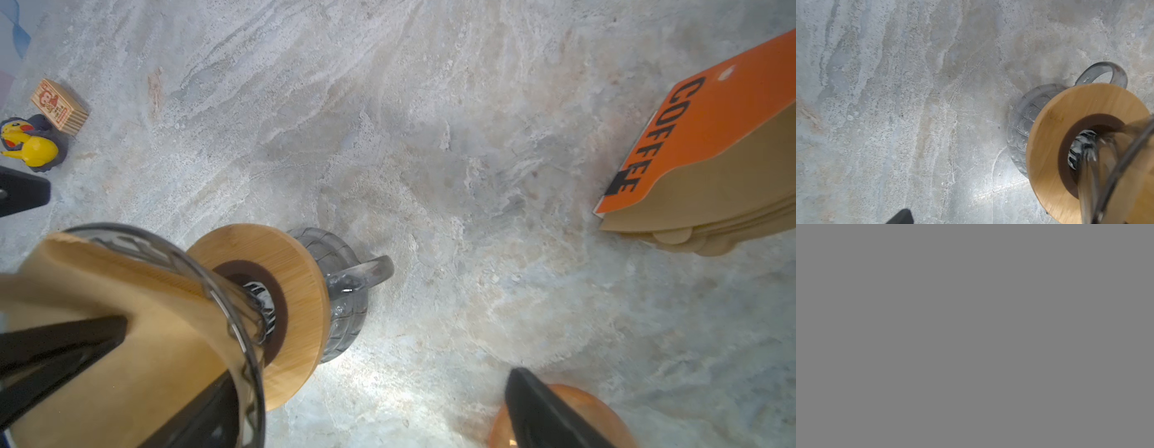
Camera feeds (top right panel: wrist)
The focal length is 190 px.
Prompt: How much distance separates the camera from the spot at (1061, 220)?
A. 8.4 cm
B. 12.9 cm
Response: B. 12.9 cm

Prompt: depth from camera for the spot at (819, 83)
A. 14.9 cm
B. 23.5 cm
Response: B. 23.5 cm

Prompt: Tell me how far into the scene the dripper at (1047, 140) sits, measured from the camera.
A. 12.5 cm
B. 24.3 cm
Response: A. 12.5 cm

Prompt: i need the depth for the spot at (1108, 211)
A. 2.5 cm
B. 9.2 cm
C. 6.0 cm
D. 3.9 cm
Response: C. 6.0 cm

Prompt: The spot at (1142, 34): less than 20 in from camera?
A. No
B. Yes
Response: B. Yes

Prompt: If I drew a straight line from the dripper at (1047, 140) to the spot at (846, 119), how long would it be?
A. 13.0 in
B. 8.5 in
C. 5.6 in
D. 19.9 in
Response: B. 8.5 in

